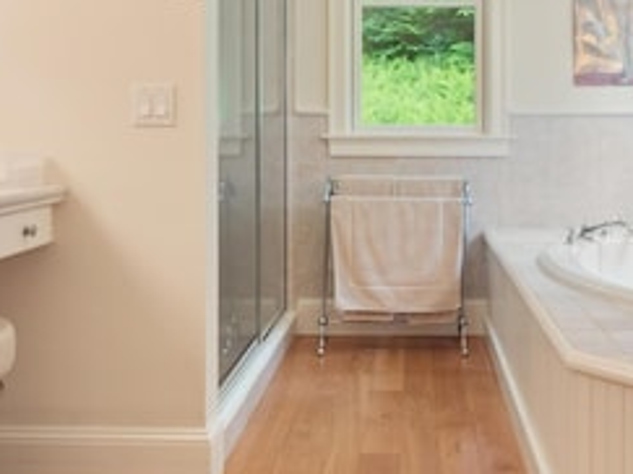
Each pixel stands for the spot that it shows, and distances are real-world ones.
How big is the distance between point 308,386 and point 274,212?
798 mm

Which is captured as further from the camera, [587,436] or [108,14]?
[108,14]

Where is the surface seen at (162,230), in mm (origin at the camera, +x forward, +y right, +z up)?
(2196, -391, 30)

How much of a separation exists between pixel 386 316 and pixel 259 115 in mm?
1027

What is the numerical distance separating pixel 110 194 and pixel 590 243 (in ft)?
6.08

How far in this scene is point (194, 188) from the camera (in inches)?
85.1

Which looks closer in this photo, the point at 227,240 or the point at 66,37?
the point at 66,37

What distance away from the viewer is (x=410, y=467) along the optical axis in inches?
89.8

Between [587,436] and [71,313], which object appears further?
[71,313]

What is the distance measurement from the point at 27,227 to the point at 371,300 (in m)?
1.66

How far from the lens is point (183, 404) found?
2260mm

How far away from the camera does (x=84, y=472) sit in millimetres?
2300

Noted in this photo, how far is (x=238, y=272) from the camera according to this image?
9.31ft

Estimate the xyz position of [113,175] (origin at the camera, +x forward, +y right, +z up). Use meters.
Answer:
(2.19, -0.52, 0.18)

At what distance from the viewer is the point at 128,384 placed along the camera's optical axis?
2273mm

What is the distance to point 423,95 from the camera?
3600mm

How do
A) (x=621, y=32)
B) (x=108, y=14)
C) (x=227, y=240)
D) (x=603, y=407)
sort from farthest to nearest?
(x=621, y=32), (x=227, y=240), (x=108, y=14), (x=603, y=407)

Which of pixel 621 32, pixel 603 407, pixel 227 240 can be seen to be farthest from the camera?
pixel 621 32

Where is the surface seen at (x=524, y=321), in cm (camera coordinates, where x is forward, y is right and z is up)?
(234, 64, -25)

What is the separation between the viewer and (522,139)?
347cm

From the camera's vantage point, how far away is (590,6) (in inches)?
131

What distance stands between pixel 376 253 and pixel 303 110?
772 mm

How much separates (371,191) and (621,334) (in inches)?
72.1
